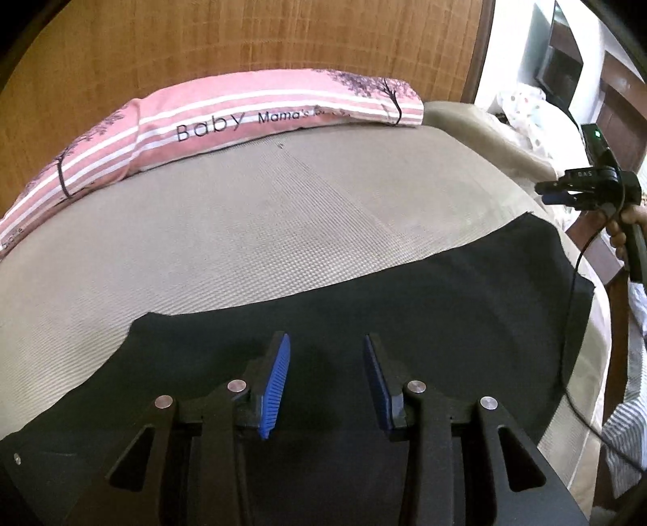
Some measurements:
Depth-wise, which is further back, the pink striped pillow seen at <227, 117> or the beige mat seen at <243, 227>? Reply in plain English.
The pink striped pillow is more distant.

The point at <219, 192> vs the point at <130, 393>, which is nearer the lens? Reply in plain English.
The point at <130, 393>.

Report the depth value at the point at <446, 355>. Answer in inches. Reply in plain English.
The point at <446, 355> sits about 6.2 inches away.

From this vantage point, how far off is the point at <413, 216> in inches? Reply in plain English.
I'd estimate 10.2 inches.

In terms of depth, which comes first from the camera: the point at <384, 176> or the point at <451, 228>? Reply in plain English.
It looks like the point at <451, 228> is nearer.

